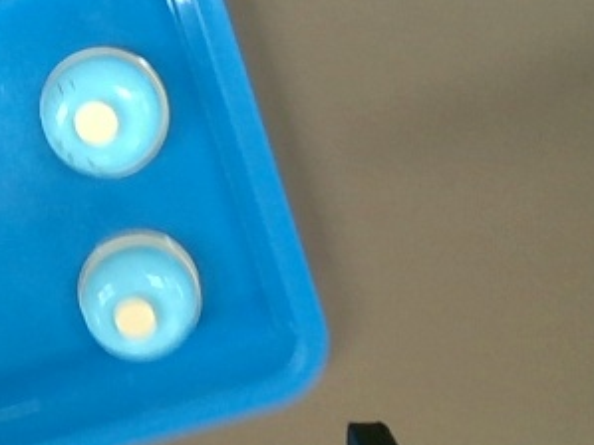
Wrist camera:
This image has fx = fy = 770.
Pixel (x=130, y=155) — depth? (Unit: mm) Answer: 363 millimeters
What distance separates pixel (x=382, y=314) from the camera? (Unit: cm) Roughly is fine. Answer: 44 centimeters
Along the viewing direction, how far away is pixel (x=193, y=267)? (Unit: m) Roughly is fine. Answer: 0.41 meters
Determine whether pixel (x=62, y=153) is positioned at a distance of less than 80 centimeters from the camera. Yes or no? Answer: Yes
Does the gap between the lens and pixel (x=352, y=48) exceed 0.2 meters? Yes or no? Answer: Yes
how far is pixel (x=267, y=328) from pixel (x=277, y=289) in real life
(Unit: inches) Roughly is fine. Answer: 1 inch
